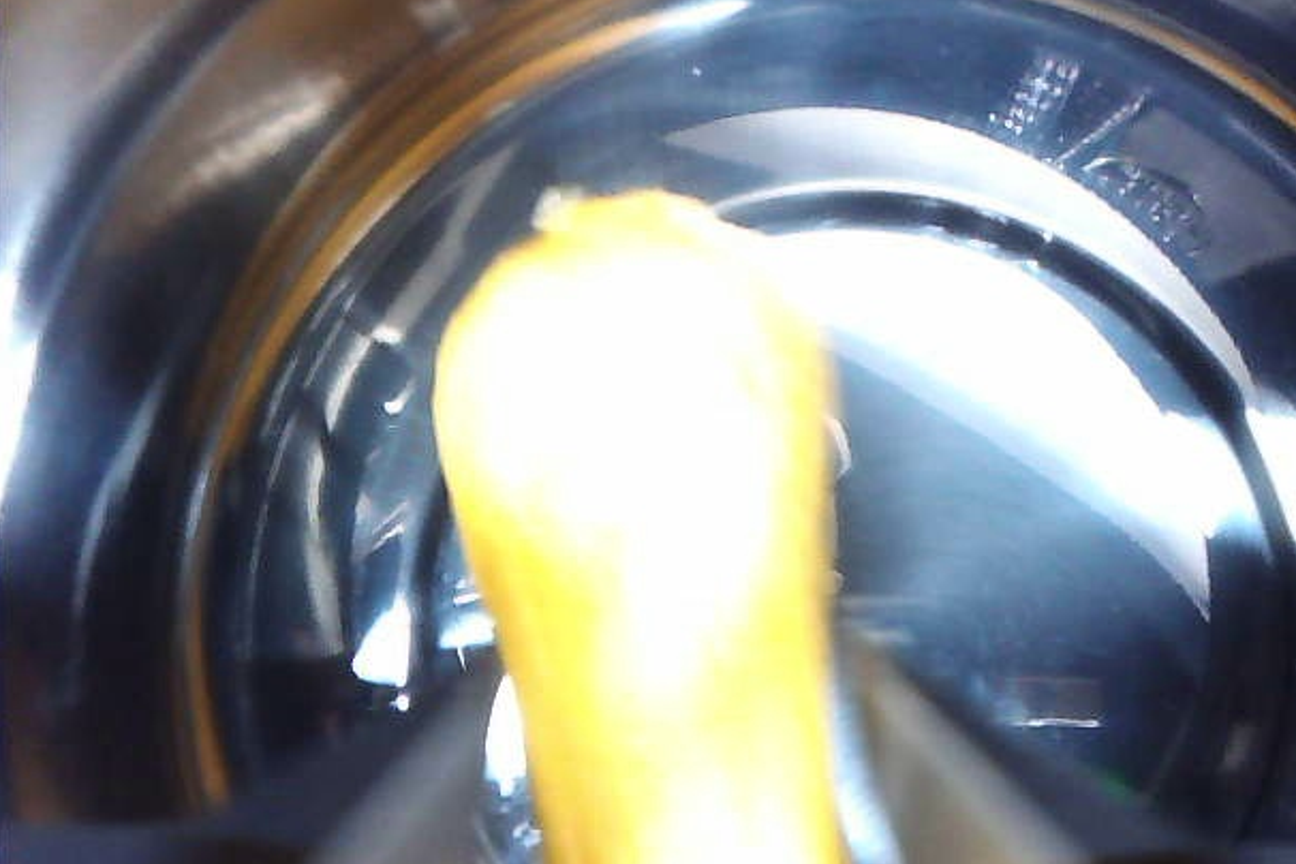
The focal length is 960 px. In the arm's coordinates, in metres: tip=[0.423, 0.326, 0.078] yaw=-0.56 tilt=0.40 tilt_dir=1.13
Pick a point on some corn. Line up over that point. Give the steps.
Corn: at (640, 559)
Going straight down, the gripper lands at: (696, 653)
Error right in the image: about -0.005 m
Error up in the image: about 0.015 m
Image right, in the arm's axes = (cos(yaw), sin(yaw)) = (cos(-0.56), sin(-0.56)) = (0.847, -0.531)
Image up, in the arm's axes = (-sin(yaw), cos(yaw)) = (0.531, 0.847)
Move = error right * image right + error up * image up = -0.005 * (0.847, -0.531) + 0.015 * (0.531, 0.847) = (0.004, 0.015) m
Target = tip + move = (0.423, 0.326) + (0.004, 0.015) = (0.427, 0.341) m
Length of the move = sqrt(0.004^2 + 0.015^2) = 0.016 m
Lined up before the move (within 0.02 m)? 0.016 < 0.02, so yes
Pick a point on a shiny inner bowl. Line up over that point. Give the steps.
Shiny inner bowl: at (1066, 495)
Going straight down, the gripper lands at: (696, 653)
Error right in the image: about 0.059 m
Error up in the image: about 0.023 m
Image right, in the arm's axes = (cos(yaw), sin(yaw)) = (cos(-0.56), sin(-0.56)) = (0.847, -0.531)
Image up, in the arm's axes = (-sin(yaw), cos(yaw)) = (0.531, 0.847)
Move = error right * image right + error up * image up = 0.059 * (0.847, -0.531) + 0.023 * (0.531, 0.847) = (0.062, -0.012) m
Target = tip + move = (0.423, 0.326) + (0.062, -0.012) = (0.485, 0.314) m
Length of the move = sqrt(0.062^2 + (-0.012)^2) = 0.063 m
Lined up before the move (within 0.02 m)? 0.063 >= 0.02, so no
